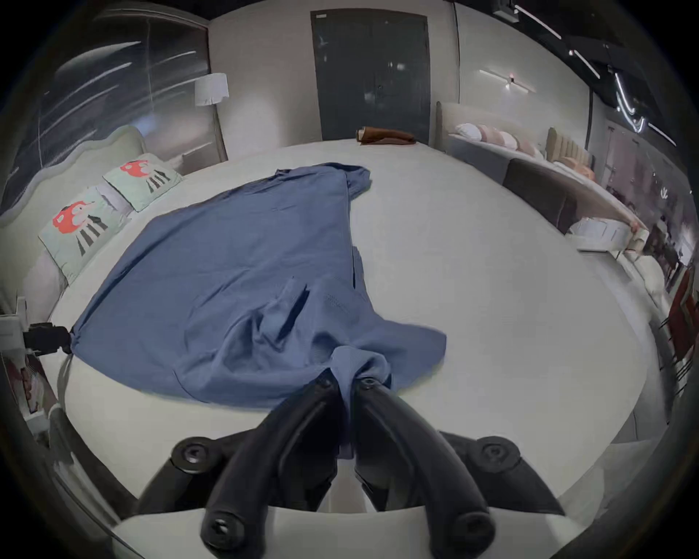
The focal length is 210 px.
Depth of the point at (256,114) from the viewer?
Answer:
192.1 cm
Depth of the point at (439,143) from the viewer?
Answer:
222.8 cm
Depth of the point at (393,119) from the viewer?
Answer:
216.0 cm
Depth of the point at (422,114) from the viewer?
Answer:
208.9 cm
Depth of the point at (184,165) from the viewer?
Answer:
146.7 cm
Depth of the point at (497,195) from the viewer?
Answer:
38.3 cm
